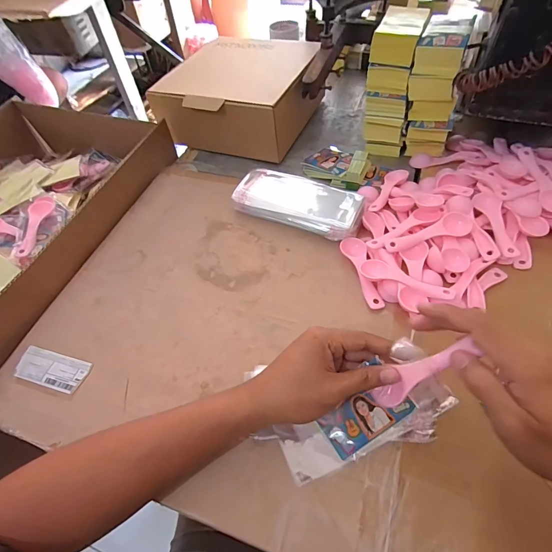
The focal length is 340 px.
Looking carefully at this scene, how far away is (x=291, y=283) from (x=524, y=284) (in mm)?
291

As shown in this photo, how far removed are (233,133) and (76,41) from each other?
2030 millimetres

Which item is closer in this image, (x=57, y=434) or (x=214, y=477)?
(x=214, y=477)

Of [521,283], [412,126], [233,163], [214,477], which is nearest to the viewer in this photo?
[214,477]

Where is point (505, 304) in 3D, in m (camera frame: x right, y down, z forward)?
(0.278, 0.034, 0.417)

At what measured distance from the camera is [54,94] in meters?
1.644

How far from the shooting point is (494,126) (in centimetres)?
60.9

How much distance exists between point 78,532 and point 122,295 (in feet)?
0.877

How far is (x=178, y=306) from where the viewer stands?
0.456 metres

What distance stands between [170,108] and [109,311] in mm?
377

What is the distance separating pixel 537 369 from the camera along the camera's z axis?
0.239 meters

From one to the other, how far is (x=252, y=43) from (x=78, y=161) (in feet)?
1.395

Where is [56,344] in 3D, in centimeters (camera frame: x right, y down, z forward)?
(-28.4, 8.9, 44.7)

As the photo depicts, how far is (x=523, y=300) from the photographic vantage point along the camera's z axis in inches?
16.52

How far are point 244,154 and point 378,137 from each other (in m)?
0.241

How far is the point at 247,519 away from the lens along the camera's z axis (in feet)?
1.055

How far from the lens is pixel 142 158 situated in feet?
1.919

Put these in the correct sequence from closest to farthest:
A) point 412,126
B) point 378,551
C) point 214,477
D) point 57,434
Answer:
point 378,551 → point 214,477 → point 57,434 → point 412,126

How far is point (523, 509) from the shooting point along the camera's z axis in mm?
308

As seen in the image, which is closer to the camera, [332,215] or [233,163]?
[332,215]

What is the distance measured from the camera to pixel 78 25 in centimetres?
193.8

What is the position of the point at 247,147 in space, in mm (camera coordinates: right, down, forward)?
(-52, -232, 625)

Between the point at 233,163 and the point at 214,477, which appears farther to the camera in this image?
the point at 233,163
